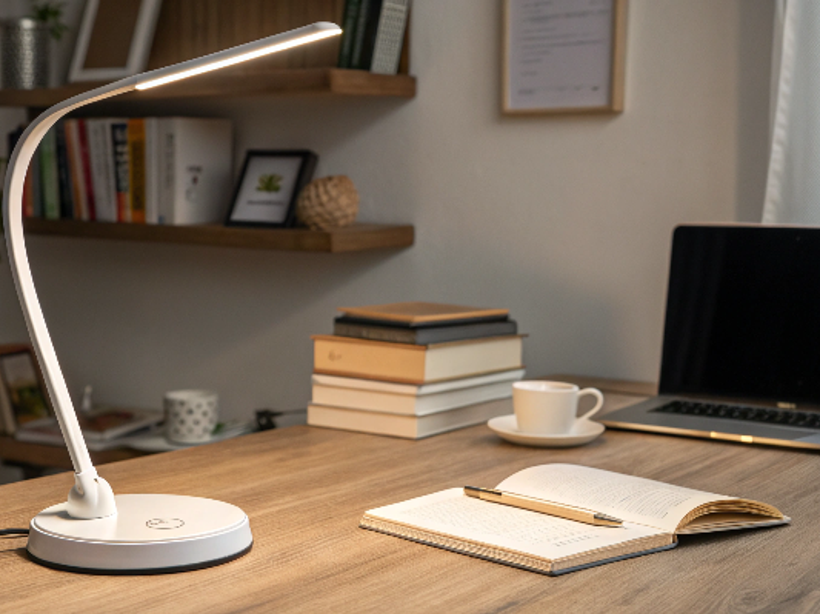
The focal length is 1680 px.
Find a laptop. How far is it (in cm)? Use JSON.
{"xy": [802, 339], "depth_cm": 163.4}
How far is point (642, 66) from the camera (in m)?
1.876
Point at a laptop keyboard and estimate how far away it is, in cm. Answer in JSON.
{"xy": [782, 416], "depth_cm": 159.8}
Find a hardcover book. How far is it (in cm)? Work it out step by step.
Position in the image: (416, 359)
Endpoints: (314, 359), (522, 357)
Apparent size = sqrt((522 - 314)^2 + (359 - 357)^2) = 208 px
Real size: about 20.3 cm
Depth = focal length * real size / apparent size = 1680 * 20.3 / 208 = 164.0 cm
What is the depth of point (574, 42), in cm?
190.5
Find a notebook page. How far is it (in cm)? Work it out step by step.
Position in the image: (505, 525)
Endpoints: (366, 513), (659, 534)
Apparent size = sqrt((659 - 366)^2 + (534 - 513)^2) = 294 px
Real size: about 21.4 cm
Depth = focal length * real size / apparent size = 1680 * 21.4 / 294 = 122.3 cm
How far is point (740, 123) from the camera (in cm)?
181.8
